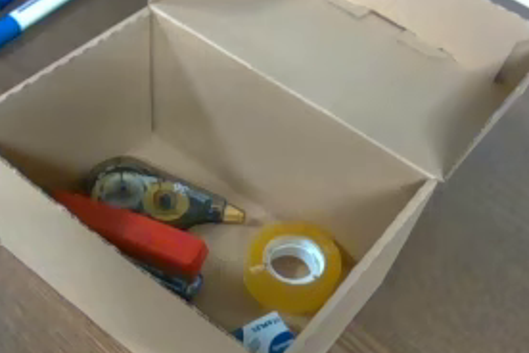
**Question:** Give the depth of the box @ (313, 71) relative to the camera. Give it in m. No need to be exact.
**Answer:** 0.34 meters

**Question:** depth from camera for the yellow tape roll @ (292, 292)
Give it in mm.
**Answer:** 358 millimeters

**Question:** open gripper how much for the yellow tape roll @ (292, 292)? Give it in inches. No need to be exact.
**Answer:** 2 inches

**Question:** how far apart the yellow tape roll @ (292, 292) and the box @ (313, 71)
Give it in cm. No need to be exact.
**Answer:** 12 centimeters

